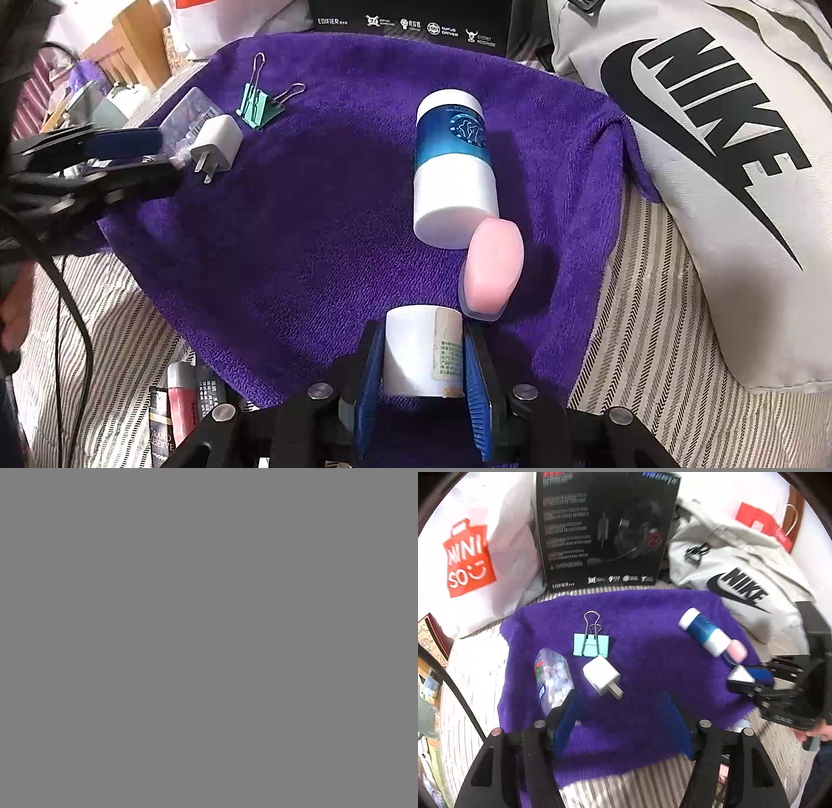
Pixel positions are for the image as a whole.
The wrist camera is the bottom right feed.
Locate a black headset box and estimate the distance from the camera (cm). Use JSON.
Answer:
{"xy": [604, 529], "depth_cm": 18.5}

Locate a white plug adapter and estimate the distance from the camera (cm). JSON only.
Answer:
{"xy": [602, 676], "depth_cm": 15.1}

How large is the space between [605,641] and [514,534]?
0.188m

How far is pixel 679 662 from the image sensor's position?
0.198m

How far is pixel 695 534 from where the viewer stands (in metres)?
0.200

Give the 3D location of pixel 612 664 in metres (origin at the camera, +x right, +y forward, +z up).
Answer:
(-0.012, 0.186, -0.015)

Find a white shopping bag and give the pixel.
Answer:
[470,557]

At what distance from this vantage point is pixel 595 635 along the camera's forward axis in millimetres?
178

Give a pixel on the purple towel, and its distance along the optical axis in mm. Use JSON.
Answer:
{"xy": [650, 632], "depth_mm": 220}

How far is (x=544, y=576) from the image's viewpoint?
9.12 inches

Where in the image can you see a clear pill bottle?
[552,681]

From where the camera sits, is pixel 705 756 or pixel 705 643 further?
pixel 705 643

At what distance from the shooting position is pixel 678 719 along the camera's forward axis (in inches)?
3.24

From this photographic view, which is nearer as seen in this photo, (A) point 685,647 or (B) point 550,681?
(B) point 550,681

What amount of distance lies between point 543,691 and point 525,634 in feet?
0.286

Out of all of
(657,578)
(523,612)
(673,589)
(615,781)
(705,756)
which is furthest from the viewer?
(657,578)

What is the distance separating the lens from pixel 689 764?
0.131 m

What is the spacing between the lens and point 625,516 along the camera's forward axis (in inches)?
6.80

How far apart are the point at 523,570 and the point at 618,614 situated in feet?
0.533

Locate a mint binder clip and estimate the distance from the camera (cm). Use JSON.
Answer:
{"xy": [590, 644], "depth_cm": 18.4}

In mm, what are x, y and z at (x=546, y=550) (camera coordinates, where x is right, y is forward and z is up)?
(-117, 187, 155)

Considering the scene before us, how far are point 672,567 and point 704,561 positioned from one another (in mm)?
71

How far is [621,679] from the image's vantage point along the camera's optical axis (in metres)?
0.178
